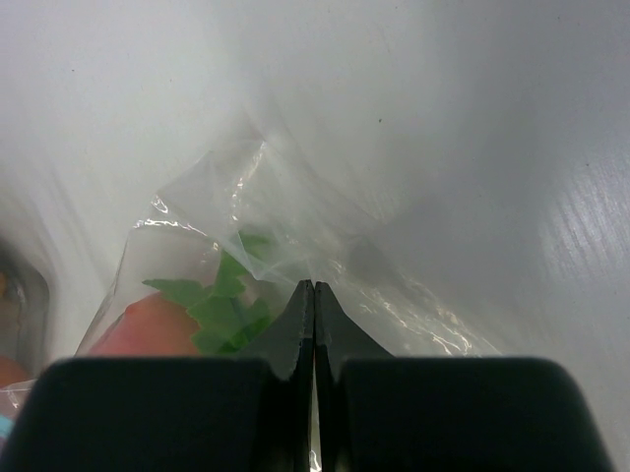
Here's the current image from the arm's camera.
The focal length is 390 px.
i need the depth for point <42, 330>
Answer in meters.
Close to 0.301 m.

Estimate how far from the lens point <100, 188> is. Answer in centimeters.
Depth: 22.3 cm.

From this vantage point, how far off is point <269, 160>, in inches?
Approximately 6.5 in.

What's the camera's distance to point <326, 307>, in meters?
Somewhere near 0.113 m.

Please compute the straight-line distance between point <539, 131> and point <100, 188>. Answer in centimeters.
About 22.2 cm apart.

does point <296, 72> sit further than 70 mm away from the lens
yes

